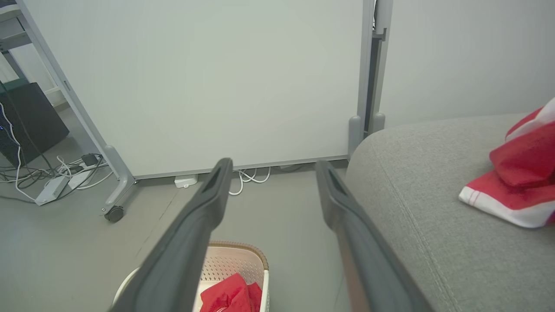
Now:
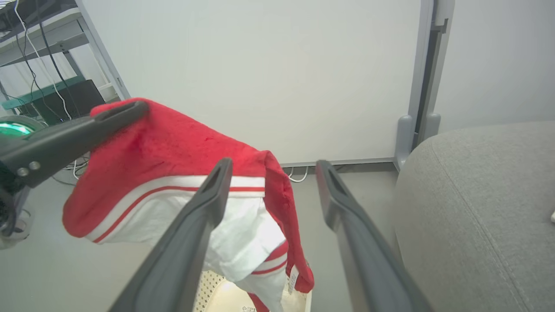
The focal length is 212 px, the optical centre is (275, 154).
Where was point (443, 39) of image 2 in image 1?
[383, 46]
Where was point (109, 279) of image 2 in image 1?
[60, 297]
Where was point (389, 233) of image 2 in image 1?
hidden
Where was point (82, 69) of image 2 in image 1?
[25, 70]
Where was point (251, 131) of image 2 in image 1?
[211, 134]
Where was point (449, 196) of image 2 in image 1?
[382, 184]
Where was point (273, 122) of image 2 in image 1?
[233, 124]
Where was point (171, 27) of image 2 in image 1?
[122, 27]
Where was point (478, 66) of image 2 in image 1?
[414, 71]
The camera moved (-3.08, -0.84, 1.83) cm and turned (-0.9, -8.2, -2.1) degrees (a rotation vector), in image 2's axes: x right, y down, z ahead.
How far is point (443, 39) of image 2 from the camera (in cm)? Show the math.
In image 1: (383, 46)
Lens distortion: too large to triangulate
Depth ≈ 52.5 cm
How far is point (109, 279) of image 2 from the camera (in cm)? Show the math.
In image 1: (60, 297)
Lens distortion: too large to triangulate
Depth ≈ 64.7 cm
